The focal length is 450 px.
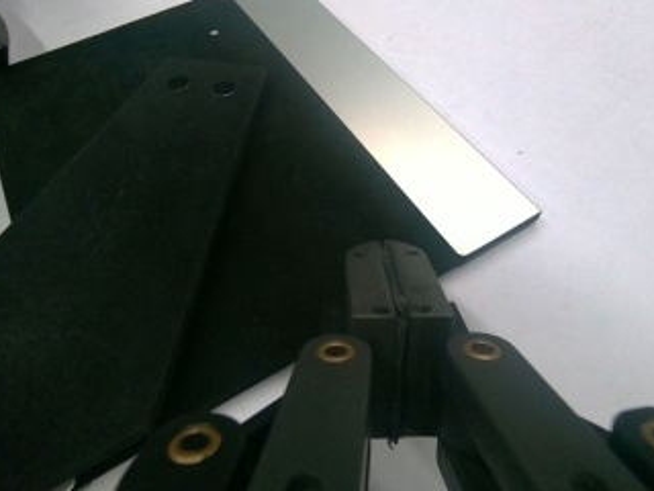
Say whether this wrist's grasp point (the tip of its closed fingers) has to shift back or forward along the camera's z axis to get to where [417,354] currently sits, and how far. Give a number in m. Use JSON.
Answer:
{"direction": "back", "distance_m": 0.038}

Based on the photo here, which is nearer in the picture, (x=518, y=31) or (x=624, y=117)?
(x=624, y=117)

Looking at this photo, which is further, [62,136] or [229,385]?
[62,136]

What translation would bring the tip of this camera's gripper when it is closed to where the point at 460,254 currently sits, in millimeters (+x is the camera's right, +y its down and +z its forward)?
(24, -4, 10)

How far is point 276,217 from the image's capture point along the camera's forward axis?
4.45 inches

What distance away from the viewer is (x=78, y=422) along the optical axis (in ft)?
0.259

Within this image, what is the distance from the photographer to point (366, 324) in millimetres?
74

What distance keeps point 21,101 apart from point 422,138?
0.468 feet

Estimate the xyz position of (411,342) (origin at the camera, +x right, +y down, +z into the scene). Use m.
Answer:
(0.014, 0.016, 0.073)

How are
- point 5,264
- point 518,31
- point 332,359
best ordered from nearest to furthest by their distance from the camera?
point 332,359
point 5,264
point 518,31

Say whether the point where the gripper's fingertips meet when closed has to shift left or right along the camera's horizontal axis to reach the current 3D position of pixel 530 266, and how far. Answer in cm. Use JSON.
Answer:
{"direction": "right", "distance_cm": 4.3}

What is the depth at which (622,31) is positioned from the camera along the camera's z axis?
16.8 centimetres

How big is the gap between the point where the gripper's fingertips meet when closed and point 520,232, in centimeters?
4.6

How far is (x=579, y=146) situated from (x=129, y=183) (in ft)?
0.443

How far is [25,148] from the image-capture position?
14.2 centimetres

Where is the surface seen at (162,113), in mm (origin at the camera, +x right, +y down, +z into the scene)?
(-52, -41, 141)

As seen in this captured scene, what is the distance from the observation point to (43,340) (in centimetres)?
8.8

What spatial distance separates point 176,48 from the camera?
0.575ft

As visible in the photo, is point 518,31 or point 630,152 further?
point 518,31

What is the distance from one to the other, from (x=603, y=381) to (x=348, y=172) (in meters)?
0.083

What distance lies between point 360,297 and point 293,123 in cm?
8.3

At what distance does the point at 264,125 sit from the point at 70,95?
0.253 feet

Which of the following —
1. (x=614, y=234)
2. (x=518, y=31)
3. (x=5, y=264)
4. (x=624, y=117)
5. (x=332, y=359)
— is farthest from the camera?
(x=518, y=31)

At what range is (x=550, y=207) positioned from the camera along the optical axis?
0.422ft

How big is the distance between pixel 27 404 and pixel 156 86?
0.111 m

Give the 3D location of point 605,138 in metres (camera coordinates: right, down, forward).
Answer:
(0.091, -0.035, 0.141)

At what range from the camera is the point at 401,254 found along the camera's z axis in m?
0.092
